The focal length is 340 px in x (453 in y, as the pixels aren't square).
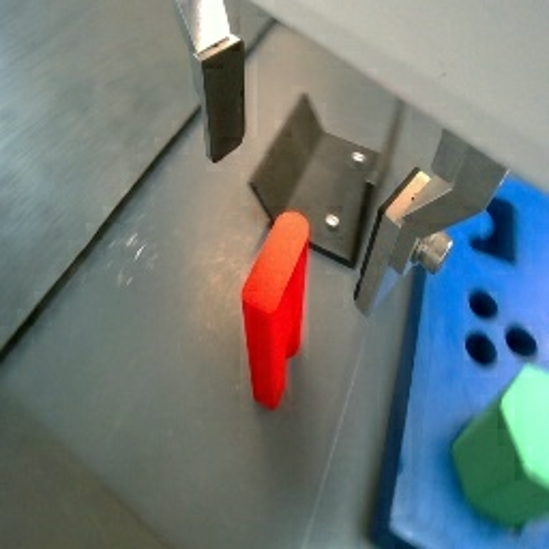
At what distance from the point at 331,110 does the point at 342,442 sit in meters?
0.293

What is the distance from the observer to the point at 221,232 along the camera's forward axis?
1.051ft

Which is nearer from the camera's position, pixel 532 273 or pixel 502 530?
pixel 502 530

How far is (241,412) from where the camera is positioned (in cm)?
24.3

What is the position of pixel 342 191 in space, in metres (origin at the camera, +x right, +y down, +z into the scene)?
(0.073, -0.063, 0.331)

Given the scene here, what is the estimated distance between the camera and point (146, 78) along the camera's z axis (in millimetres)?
361

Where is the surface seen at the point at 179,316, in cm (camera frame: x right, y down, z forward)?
(-7.4, 2.5, 28.0)

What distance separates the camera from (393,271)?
119 mm

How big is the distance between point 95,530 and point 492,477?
0.207 m

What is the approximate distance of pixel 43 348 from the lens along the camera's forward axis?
26.9 cm

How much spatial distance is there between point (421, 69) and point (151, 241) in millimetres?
289

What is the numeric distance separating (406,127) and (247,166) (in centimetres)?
18.7

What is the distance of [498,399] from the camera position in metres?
0.148

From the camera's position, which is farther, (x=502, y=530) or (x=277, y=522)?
(x=277, y=522)

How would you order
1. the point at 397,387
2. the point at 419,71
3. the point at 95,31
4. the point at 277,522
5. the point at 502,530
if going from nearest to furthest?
the point at 419,71 < the point at 502,530 < the point at 277,522 < the point at 397,387 < the point at 95,31

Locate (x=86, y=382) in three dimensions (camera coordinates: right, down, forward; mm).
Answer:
(-139, 61, 255)

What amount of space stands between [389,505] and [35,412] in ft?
0.809

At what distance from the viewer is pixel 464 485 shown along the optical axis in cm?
16.9

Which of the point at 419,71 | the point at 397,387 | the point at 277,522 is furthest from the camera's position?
the point at 397,387

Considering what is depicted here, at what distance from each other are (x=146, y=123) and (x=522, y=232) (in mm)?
350

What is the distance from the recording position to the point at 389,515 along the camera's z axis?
172 millimetres

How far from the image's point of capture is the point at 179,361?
10.31 inches

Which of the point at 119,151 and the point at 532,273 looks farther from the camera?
the point at 119,151
